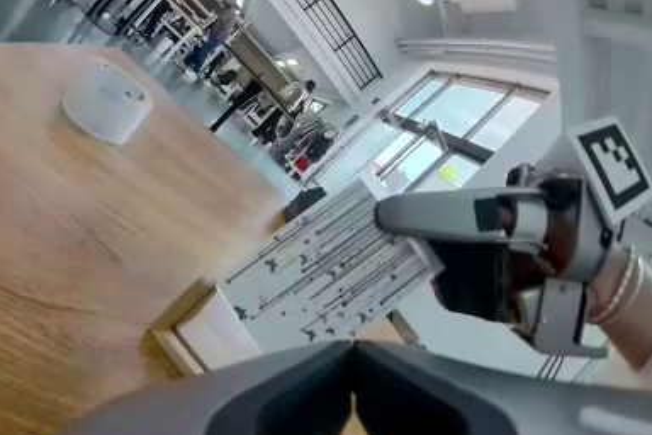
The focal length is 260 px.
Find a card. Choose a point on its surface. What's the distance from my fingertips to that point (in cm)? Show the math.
Where the fingertips would meet: pixel (361, 330), depth ≈ 11.0 cm
Card: pixel (326, 265), depth ≈ 16.9 cm
Ahead = object depth - fingertip depth = 16.9 - 11.0 = 5.9 cm
Right of the fingertips ≈ -1.9 cm
Down from the fingertips ≈ -1.8 cm
Total distance = √(ahead² + right² + down²) = √(5.9² + (-1.9)² + (-1.8)²) = 6.5 cm
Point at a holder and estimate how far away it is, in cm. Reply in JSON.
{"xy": [192, 327], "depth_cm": 15.2}
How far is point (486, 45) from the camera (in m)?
3.98
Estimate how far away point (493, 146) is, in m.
3.68
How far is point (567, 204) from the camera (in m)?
0.13
